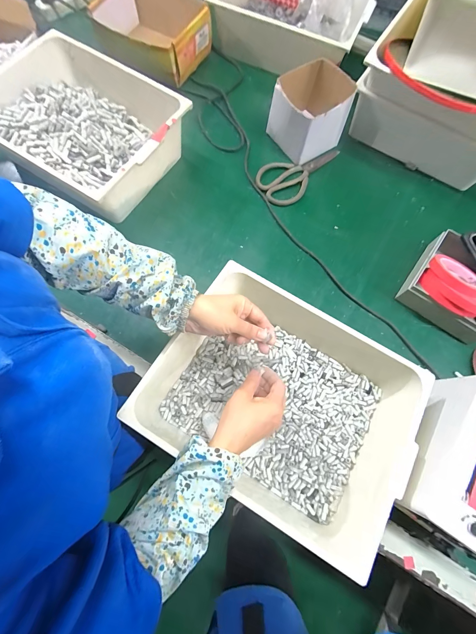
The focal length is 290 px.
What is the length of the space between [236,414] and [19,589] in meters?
0.219

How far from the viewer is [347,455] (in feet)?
1.485

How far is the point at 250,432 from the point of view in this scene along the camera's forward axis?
13.10 inches

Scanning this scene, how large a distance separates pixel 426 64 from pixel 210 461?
71.7cm

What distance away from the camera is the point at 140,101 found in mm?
620

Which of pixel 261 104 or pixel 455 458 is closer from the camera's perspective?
pixel 455 458

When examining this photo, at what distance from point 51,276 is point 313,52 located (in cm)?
77.1

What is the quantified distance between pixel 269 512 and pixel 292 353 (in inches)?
9.53

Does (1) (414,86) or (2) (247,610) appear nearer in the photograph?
(2) (247,610)

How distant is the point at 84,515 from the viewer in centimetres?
23.0

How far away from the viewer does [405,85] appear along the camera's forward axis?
526 mm

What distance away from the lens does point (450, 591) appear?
428mm

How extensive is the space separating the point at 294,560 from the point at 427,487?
1.048m

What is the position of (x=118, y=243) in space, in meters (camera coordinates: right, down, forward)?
(-0.136, -0.083, 0.327)

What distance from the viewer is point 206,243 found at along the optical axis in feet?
1.995

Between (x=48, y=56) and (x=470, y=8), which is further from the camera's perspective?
(x=48, y=56)

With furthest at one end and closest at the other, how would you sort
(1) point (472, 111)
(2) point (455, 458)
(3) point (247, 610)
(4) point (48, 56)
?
(4) point (48, 56) → (1) point (472, 111) → (3) point (247, 610) → (2) point (455, 458)

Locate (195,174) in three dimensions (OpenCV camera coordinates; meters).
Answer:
(-0.098, -0.328, 0.663)

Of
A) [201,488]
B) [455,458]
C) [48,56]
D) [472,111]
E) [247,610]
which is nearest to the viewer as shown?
[201,488]

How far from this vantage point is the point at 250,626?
43.0 centimetres

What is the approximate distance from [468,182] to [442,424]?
54.5 centimetres

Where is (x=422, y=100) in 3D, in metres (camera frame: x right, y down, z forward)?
(0.343, -0.403, 0.535)

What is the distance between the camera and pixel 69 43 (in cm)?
61.1
